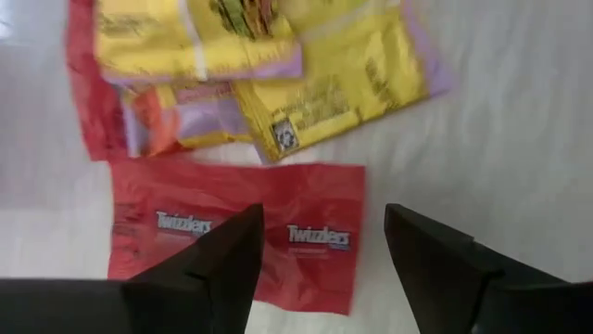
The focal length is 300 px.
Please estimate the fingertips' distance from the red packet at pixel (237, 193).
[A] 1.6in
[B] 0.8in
A

